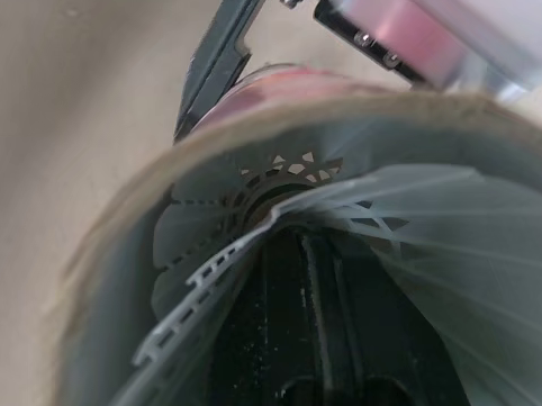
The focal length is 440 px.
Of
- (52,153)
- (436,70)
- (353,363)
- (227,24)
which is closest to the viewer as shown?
(353,363)

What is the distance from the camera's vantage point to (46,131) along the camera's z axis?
0.555ft

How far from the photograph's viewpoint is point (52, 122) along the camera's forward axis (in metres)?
0.17

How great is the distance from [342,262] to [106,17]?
0.540 feet

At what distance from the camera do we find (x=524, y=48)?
69 millimetres

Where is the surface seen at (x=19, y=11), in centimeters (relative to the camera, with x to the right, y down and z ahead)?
(-9.9, -7.5, 17.2)

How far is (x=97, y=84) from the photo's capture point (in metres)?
0.18

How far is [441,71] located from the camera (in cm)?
8.7

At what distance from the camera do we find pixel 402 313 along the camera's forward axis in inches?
2.50

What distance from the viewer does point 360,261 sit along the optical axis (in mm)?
72

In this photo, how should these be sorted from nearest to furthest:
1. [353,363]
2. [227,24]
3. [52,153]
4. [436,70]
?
[353,363] → [436,70] → [227,24] → [52,153]

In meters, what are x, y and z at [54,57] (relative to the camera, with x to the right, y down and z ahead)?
(-0.086, -0.058, 0.175)

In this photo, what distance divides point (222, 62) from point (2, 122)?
95mm

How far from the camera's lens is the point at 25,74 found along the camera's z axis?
0.17 meters

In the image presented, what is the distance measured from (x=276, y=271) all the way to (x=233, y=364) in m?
0.02

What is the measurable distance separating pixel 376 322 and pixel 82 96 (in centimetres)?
15.7

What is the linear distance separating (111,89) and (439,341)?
0.16m

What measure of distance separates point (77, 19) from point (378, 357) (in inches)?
7.15

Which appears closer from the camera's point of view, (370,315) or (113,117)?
(370,315)

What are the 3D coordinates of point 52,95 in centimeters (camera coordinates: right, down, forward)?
(-8.6, -4.2, 17.2)

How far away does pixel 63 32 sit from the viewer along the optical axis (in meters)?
0.18

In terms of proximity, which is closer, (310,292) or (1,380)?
(310,292)

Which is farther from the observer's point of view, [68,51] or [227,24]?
[68,51]
